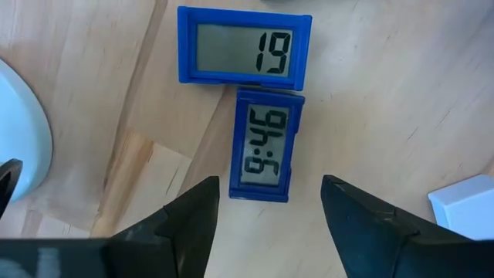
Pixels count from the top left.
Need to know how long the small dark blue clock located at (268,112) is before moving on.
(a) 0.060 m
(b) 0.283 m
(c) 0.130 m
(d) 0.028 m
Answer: (a)
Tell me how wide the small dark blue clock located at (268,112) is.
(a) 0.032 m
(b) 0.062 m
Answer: (a)
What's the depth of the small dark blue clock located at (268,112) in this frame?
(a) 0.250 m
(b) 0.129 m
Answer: (b)
